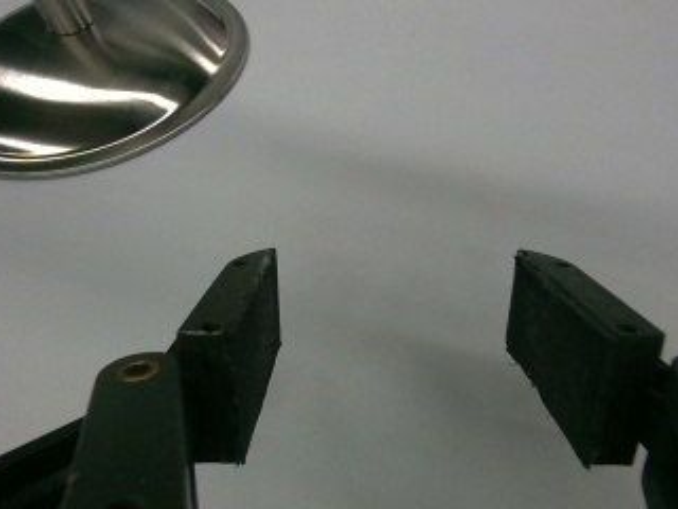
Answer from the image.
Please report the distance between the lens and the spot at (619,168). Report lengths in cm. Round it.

16 cm

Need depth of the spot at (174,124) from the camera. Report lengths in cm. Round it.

18 cm

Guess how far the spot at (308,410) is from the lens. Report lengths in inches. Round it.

5 in

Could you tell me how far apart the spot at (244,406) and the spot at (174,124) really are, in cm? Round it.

14 cm

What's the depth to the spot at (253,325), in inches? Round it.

3 in

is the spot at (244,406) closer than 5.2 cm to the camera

no

